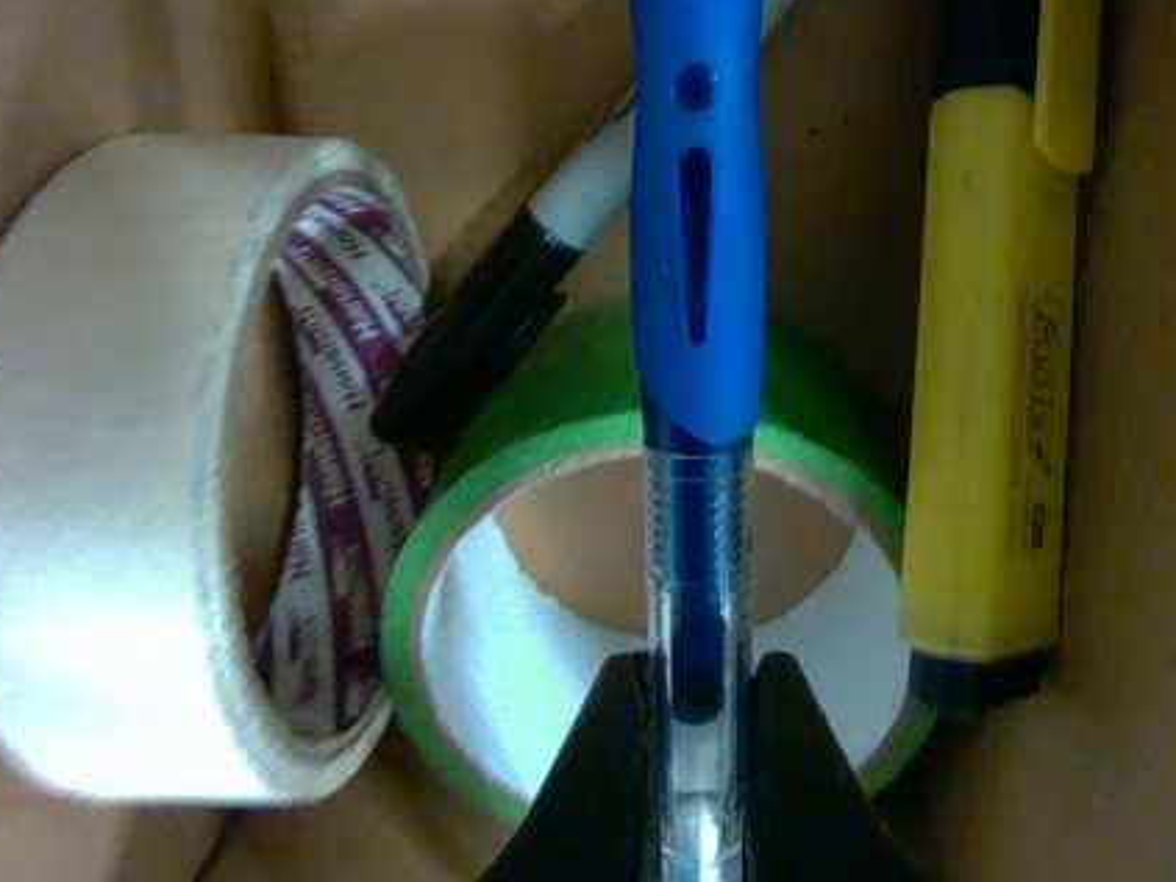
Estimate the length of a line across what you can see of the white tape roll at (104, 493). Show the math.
Real size ≈ 8.4 cm
Edges: (173, 804), (189, 136)
Apparent size = √((189 − 173)² + (804 − 136)²) = 668 px
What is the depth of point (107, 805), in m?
0.12
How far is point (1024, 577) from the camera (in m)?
0.12
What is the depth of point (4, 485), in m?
0.09
